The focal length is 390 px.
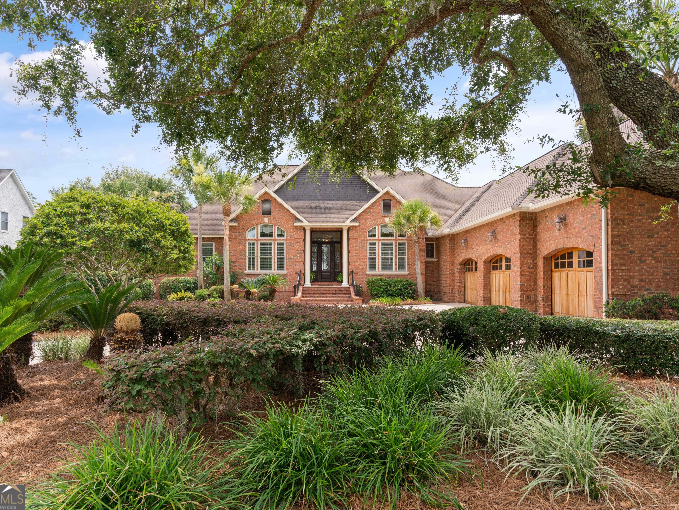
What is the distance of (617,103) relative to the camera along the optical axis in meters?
4.53

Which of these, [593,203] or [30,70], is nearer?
[30,70]

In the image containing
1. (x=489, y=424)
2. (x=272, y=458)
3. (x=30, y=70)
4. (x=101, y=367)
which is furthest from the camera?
(x=30, y=70)

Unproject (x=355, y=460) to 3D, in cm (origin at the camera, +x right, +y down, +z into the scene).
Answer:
(12, 155, 295)

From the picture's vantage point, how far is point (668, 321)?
6.38 meters

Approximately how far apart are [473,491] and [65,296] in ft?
18.3

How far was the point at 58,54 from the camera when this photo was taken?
17.3 ft

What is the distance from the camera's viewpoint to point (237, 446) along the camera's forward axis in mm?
3095

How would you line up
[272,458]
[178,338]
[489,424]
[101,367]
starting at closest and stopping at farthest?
[272,458] → [489,424] → [101,367] → [178,338]

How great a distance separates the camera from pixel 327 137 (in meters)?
7.32

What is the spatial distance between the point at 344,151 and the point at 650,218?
877cm

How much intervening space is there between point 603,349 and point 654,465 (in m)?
2.91

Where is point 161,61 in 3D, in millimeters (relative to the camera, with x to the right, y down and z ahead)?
(-2701, -2940, 5867)

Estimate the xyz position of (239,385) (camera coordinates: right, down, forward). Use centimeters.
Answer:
(-98, 127, 377)

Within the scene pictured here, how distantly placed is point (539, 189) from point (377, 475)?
13.8 feet

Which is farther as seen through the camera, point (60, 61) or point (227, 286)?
point (227, 286)

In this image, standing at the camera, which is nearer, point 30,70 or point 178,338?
point 30,70

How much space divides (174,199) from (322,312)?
31.8 m

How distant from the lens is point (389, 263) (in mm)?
21062

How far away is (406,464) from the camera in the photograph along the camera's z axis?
295 cm

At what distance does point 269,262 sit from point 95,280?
426 inches

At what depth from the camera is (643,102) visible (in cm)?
441

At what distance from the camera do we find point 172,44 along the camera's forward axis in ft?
18.6
